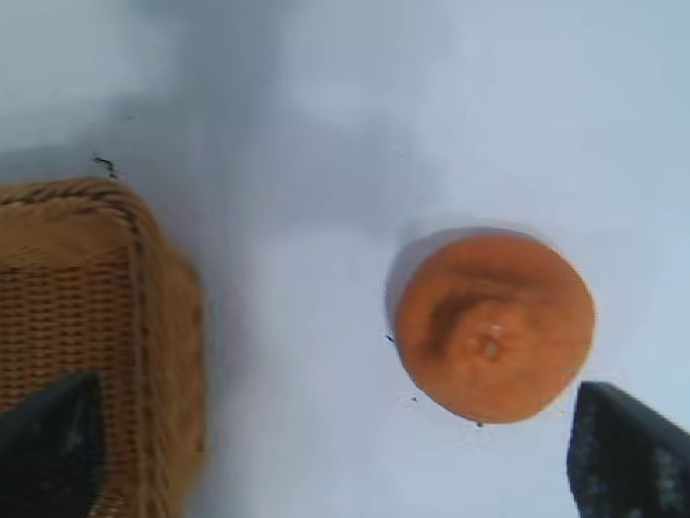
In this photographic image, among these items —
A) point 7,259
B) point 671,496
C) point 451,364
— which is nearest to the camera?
point 671,496

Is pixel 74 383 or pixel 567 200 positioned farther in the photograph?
pixel 567 200

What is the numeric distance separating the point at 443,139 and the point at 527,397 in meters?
0.127

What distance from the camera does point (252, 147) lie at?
346 millimetres

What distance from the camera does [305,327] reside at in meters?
0.339

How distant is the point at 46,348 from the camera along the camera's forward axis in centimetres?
38.1

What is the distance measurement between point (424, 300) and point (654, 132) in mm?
126

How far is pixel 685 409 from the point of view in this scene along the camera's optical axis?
0.292 meters

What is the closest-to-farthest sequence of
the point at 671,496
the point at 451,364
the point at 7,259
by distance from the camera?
the point at 671,496, the point at 451,364, the point at 7,259

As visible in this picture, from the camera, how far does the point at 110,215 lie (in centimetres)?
27.4

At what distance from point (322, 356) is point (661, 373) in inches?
6.14

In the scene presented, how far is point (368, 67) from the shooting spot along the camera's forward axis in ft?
1.075

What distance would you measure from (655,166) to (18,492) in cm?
27.9

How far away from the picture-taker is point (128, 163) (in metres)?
0.369

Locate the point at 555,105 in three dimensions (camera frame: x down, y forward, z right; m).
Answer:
(-0.070, 0.303, 0.096)

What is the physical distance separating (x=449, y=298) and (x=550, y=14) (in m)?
0.141

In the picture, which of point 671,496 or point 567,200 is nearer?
point 671,496

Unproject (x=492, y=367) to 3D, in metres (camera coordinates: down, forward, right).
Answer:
(0.041, 0.250, 0.056)

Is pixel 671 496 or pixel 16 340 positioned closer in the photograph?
pixel 671 496

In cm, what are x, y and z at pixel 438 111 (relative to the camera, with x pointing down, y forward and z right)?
(-7.1, 31.8, 4.5)

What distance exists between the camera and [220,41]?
1.146 ft

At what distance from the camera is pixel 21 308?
0.387 metres

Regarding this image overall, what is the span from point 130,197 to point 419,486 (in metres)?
0.192
